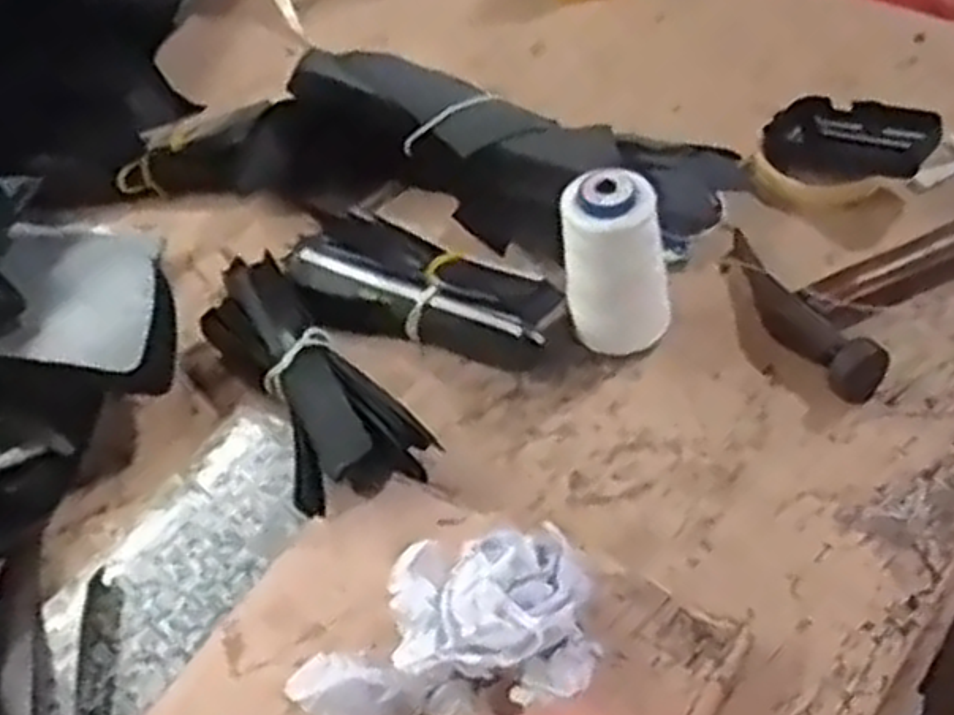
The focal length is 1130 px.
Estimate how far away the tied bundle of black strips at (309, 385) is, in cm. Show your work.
Opposite edges: (230, 262), (427, 481)
Actual size ≈ 15.9 cm
Apparent size = √((427 - 230)² + (481 - 262)²) = 295 px
Distance = focal length · actual size / apparent size = 1130 · 15.9 / 295 = 60.9 cm
